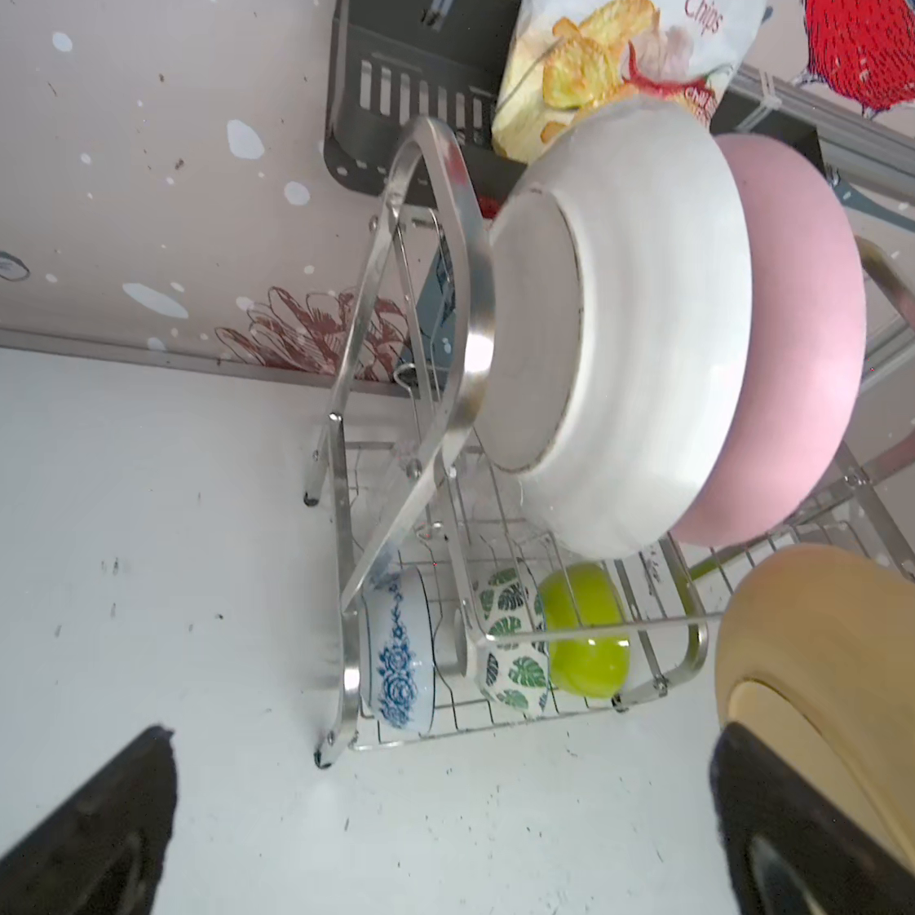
If arms enter from the left and right edges of the photo and the nearer arm always does the grasp, should the left arm take the pink plate located at (x=805, y=338)? -> no
If this photo were printed on thin paper and viewed from the printed side, on which side would the pink plate located at (x=805, y=338) be: left or right? -> right
